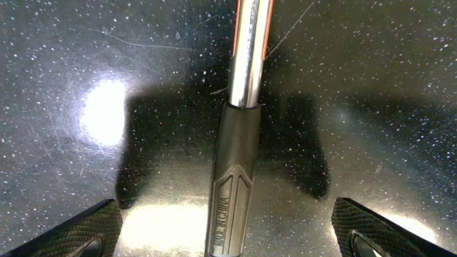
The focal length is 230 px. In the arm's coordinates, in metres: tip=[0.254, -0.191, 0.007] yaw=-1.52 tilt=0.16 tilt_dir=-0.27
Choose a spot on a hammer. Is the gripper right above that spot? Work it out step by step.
Hammer: at (235, 164)
Where the gripper would land: (227, 202)
Offset right in the picture ~ 0.002 m
Offset up in the picture ~ 0.023 m
Picture right, in the arm's axes = (cos(yaw), sin(yaw)) = (cos(-1.52), sin(-1.52)) = (0.051, -0.999)
Picture up, in the arm's axes = (-sin(yaw), cos(yaw)) = (0.999, 0.051)
Move = offset right * picture right + offset up * picture up = 0.002 * (0.051, -0.999) + 0.023 * (0.999, 0.051) = (0.023, -0.001) m
Goal = tip + move = (0.254, -0.191) + (0.023, -0.001) = (0.277, -0.192) m
Length of the move = sqrt(0.023**2 + (-0.001)**2) = 0.023 m
Lined up (within 0.02 m)? 0.023 >= 0.02, so no
